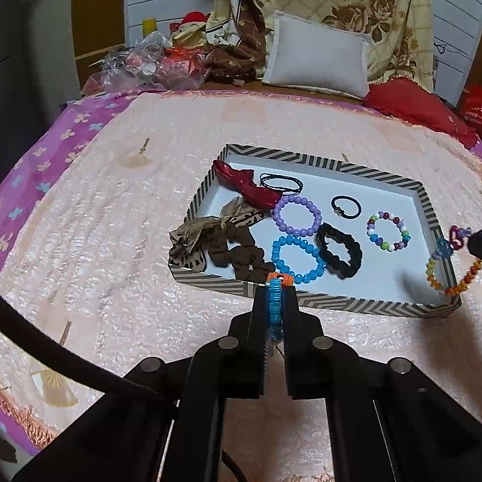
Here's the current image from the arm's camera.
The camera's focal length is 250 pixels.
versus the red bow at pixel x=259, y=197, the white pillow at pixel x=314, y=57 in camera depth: farther
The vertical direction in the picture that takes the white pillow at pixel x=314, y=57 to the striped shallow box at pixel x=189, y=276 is down.
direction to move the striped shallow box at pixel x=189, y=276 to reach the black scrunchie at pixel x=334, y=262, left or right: right
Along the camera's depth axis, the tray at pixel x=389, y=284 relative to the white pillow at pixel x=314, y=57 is closer.
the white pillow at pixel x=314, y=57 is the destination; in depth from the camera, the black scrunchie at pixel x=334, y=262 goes farther
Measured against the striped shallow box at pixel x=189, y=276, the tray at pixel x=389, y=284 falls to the right in the image.
